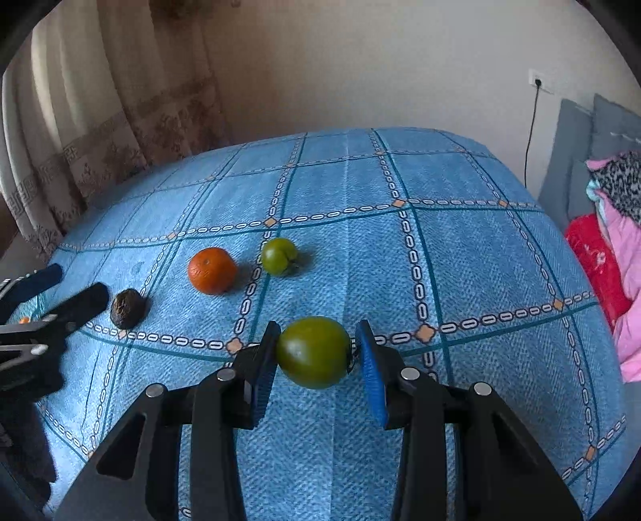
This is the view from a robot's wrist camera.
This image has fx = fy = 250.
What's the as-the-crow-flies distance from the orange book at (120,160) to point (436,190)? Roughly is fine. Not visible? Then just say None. None
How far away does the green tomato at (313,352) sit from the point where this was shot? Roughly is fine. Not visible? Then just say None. It's roughly 10 cm from the lens.
